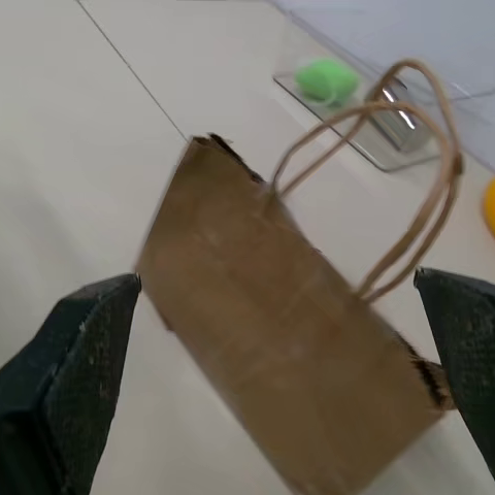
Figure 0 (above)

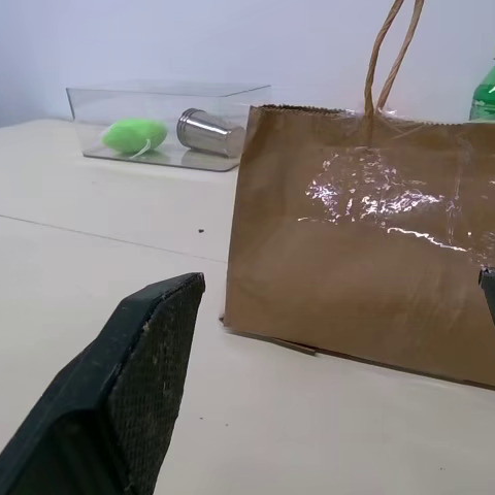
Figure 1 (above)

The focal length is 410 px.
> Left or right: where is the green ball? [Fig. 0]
right
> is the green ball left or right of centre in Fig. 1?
left
